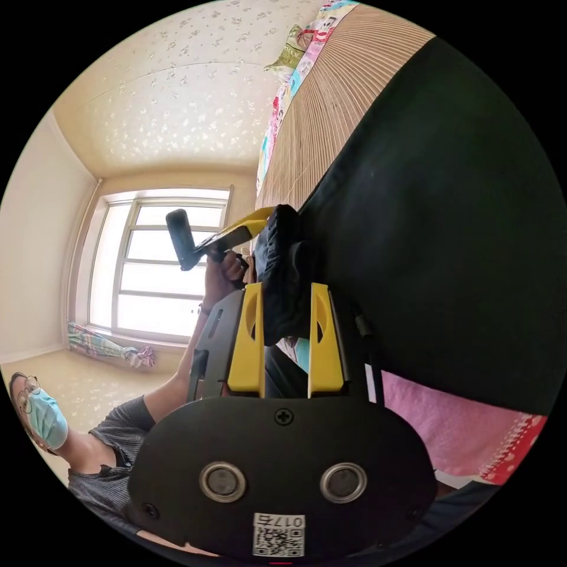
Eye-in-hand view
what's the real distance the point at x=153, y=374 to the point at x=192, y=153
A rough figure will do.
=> About 2.8 meters, straight-line.
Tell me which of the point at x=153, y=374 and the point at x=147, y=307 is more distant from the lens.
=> The point at x=147, y=307, I'd say.
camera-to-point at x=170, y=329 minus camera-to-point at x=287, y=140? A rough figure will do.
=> It's 1.4 meters farther away.
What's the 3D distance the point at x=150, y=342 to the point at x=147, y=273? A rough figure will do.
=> My estimate is 0.9 meters.
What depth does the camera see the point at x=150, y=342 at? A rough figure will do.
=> Around 1.6 meters.
